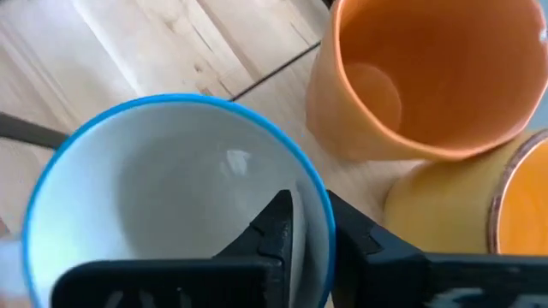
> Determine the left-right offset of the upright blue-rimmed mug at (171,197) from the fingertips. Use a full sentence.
The arm's lateral step to align the jaws with the upright blue-rimmed mug at (171,197) is 54 mm to the left.
